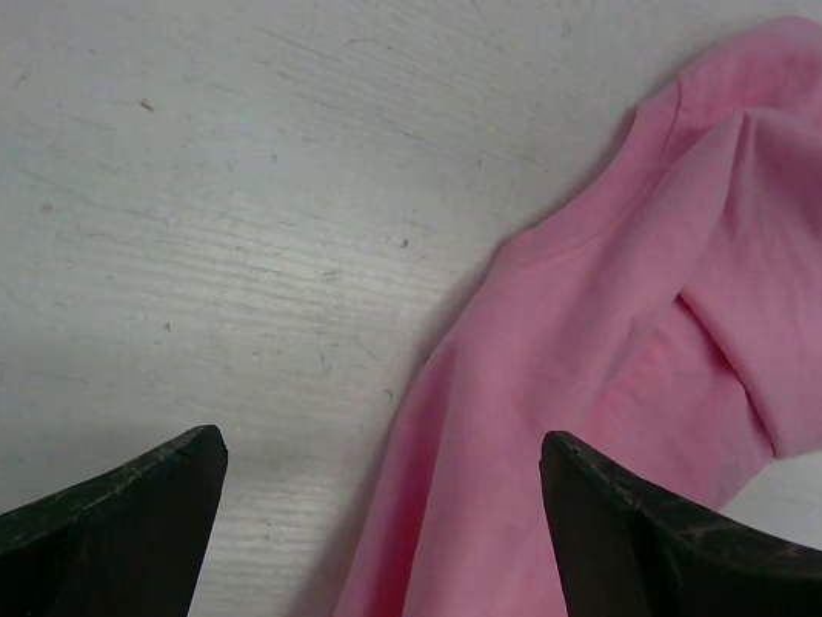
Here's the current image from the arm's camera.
To grasp the pink sleeve cloth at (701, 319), the jaws have to slide right.
Counting only the direction the gripper points, the pink sleeve cloth is ahead of the jaw tips by ten centimetres.
